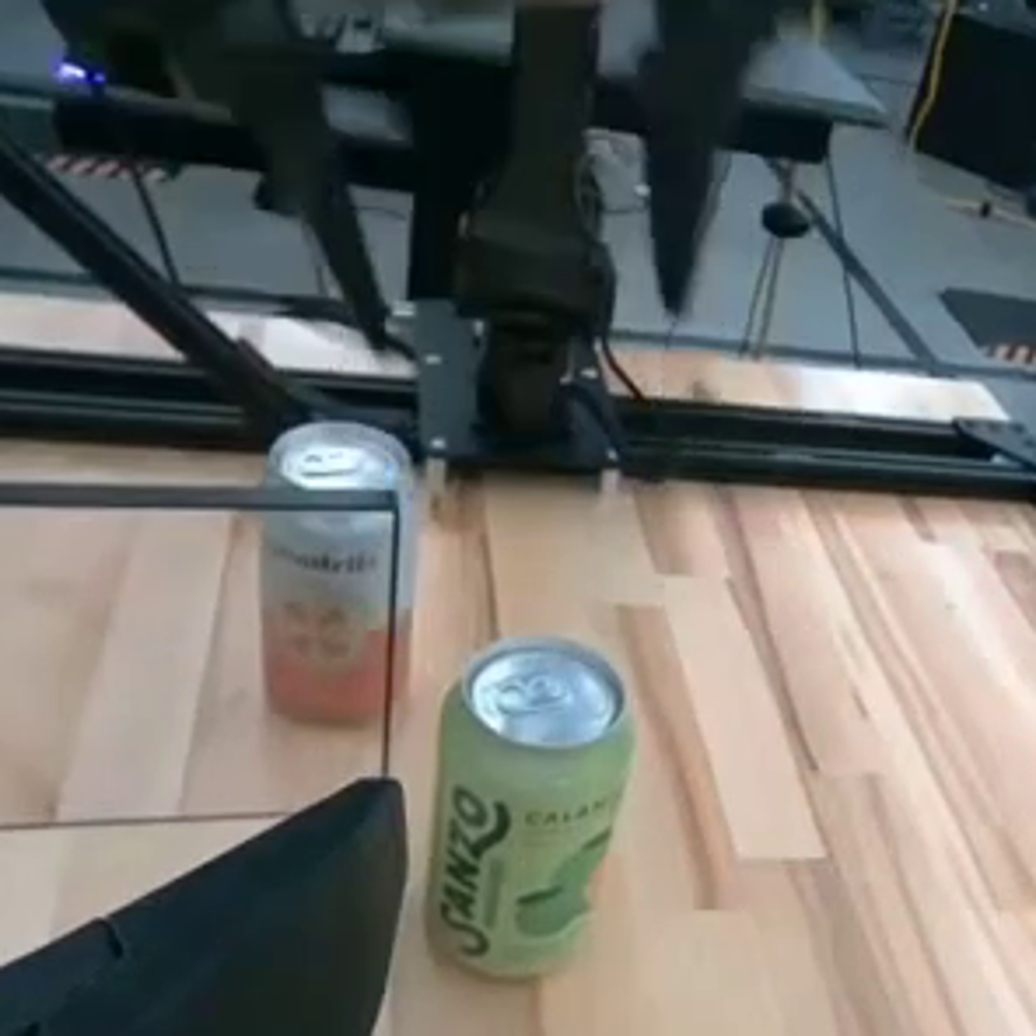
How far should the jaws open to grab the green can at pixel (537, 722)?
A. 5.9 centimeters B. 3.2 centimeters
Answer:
A
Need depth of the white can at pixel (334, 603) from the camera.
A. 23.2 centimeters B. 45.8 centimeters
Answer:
B
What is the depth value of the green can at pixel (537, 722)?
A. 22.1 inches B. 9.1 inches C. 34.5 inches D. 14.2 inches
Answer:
D
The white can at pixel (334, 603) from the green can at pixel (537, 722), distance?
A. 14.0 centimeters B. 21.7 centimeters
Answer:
A
